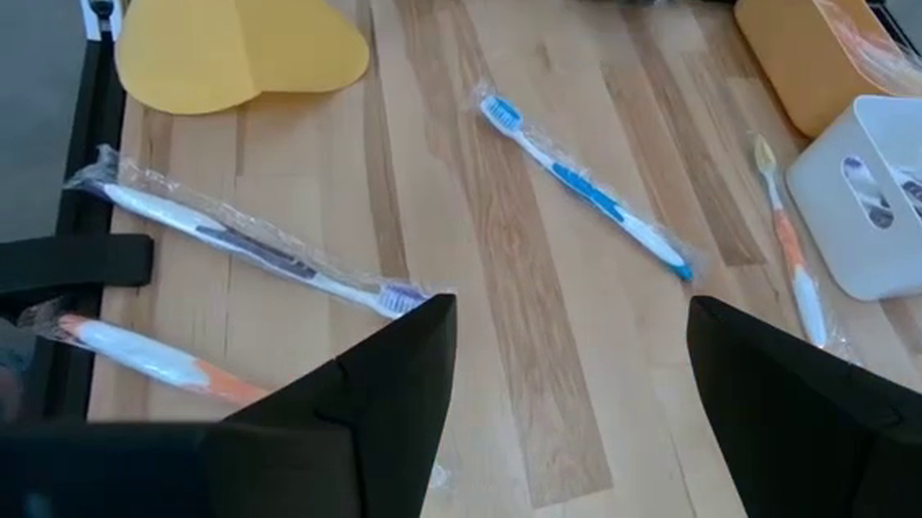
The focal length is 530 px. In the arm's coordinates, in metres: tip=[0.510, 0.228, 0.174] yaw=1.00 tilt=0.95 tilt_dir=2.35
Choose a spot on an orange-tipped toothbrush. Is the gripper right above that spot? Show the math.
Orange-tipped toothbrush: pixel (146, 357)
Spot straight below the gripper: (436, 453)
Offset right in the picture ~ -0.132 m
Offset up in the picture ~ 0.032 m
Picture right, in the arm's axes = (cos(yaw), sin(yaw)) = (cos(1.00), sin(1.00)) = (0.540, 0.841)
Picture up, in the arm's axes = (-sin(yaw), cos(yaw)) = (-0.841, 0.540)
Move = offset right * picture right + offset up * picture up = -0.132 * (0.540, 0.841) + 0.032 * (-0.841, 0.540) = (-0.098, -0.094) m
New position = tip + move = (0.510, 0.228) + (-0.098, -0.094) = (0.412, 0.134) m
Length of the move = sqrt((-0.098)**2 + (-0.094)**2) = 0.136 m
Lined up (within 0.02 m)? 0.136 >= 0.02, so no
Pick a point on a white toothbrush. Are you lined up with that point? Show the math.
White toothbrush: pixel (246, 244)
Spot straight below the gripper: (436, 453)
Offset right in the picture ~ -0.107 m
Offset up in the picture ~ 0.093 m
Picture right, in the arm's axes = (cos(yaw), sin(yaw)) = (cos(1.00), sin(1.00)) = (0.540, 0.841)
Picture up, in the arm's axes = (-sin(yaw), cos(yaw)) = (-0.841, 0.540)
Move = offset right * picture right + offset up * picture up = -0.107 * (0.540, 0.841) + 0.093 * (-0.841, 0.540) = (-0.136, -0.040) m
New position = tip + move = (0.510, 0.228) + (-0.136, -0.040) = (0.374, 0.188) m
Length of the move = sqrt((-0.136)**2 + (-0.040)**2) = 0.142 m
Lined up (within 0.02 m)? 0.142 >= 0.02, so no
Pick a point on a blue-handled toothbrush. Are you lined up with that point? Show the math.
Blue-handled toothbrush: pixel (584, 185)
Spot straight below the gripper: (436, 453)
Offset right in the picture ~ 0.084 m
Offset up in the picture ~ 0.171 m
Picture right, in the arm's axes = (cos(yaw), sin(yaw)) = (cos(1.00), sin(1.00)) = (0.540, 0.841)
Picture up, in the arm's axes = (-sin(yaw), cos(yaw)) = (-0.841, 0.540)
Move = offset right * picture right + offset up * picture up = 0.084 * (0.540, 0.841) + 0.171 * (-0.841, 0.540) = (-0.098, 0.163) m
New position = tip + move = (0.510, 0.228) + (-0.098, 0.163) = (0.412, 0.391) m
Length of the move = sqrt((-0.098)**2 + 0.163**2) = 0.190 m
Lined up (within 0.02 m)? 0.190 >= 0.02, so no
